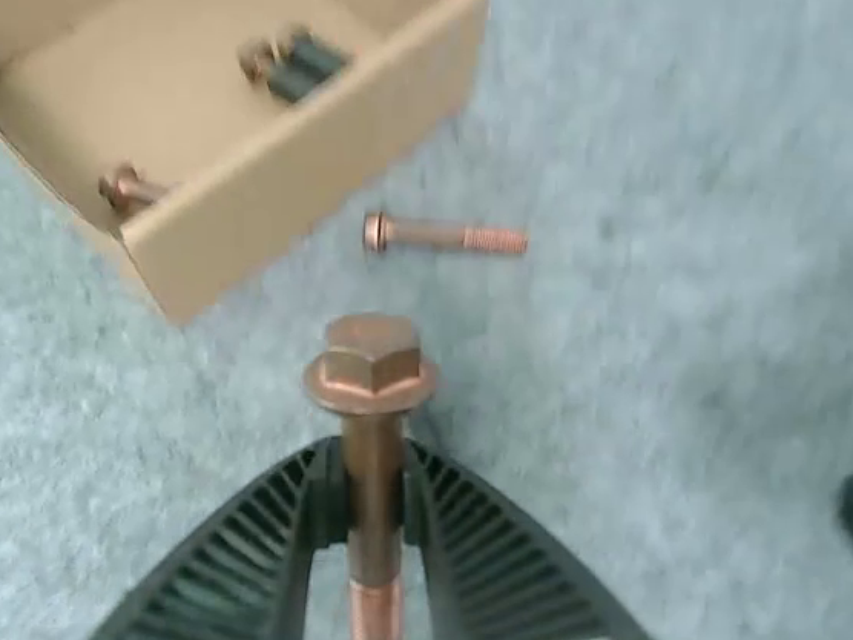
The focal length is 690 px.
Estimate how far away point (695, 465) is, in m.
0.28
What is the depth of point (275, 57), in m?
0.36
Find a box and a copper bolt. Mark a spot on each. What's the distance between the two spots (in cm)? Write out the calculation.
Box: pixel (92, 69), depth ≈ 36.0 cm
Copper bolt: pixel (382, 230), depth ≈ 30.9 cm
Offset in the image plane ≈ 17.7 cm
Depth offset = 36.0 - 30.9 = 5.1 cm
Total distance = sqrt(offset in the image plane^2 + depth offset^2) = sqrt(17.7^2 + 5.1^2) = 18.4 cm
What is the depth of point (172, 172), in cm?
33.4
